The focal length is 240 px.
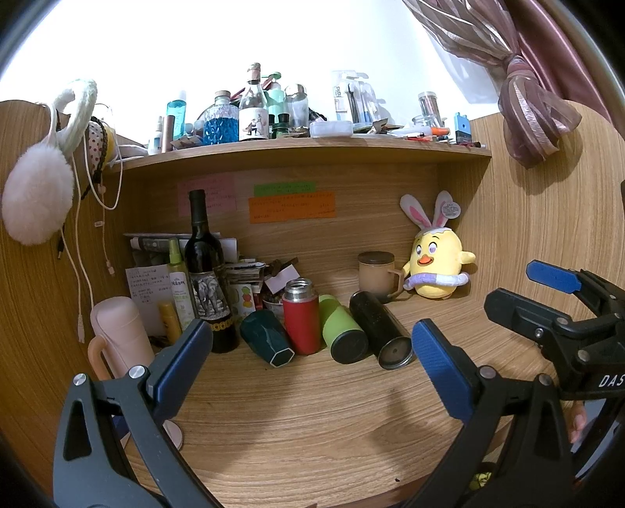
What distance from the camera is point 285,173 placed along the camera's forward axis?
1.785 ft

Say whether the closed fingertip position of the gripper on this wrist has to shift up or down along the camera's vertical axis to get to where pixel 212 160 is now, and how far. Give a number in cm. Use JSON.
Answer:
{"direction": "up", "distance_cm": 18.9}

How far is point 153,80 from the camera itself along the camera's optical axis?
0.420 metres

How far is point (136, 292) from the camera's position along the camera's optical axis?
37.3 cm

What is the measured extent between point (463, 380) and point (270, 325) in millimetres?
353

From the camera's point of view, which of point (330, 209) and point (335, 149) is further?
point (330, 209)

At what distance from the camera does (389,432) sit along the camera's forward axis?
0.215 metres

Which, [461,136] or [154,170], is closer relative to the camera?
[154,170]

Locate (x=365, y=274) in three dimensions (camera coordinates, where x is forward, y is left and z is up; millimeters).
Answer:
(559, -125, -51)

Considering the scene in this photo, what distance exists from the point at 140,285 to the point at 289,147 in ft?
1.226

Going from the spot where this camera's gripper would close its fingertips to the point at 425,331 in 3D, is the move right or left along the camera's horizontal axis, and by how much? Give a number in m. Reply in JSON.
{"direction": "right", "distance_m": 0.051}

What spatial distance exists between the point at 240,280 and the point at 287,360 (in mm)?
183

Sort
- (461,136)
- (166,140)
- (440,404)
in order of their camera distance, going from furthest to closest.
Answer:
(461,136) > (166,140) > (440,404)

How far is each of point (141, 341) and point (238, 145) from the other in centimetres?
31.7

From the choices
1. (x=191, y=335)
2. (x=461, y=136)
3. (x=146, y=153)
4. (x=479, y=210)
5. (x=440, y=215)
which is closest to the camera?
(x=191, y=335)

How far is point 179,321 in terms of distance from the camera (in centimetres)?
40.2

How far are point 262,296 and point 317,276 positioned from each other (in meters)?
0.162

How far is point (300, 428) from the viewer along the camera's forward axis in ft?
0.779

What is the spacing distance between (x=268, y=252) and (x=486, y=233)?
0.534m

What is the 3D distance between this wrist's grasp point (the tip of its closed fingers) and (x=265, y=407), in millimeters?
236

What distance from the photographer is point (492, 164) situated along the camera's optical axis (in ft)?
1.292

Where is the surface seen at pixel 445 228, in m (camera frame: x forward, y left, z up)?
(0.539, -0.337, 0.062)

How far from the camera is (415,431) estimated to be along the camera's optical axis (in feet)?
0.677

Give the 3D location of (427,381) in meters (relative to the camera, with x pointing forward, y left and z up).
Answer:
(0.290, -0.172, -0.189)

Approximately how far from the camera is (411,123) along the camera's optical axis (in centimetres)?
57.6

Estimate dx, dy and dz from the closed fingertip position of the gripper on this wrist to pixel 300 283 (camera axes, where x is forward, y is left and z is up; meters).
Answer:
(0.260, 0.018, -0.014)

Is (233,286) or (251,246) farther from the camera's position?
(251,246)
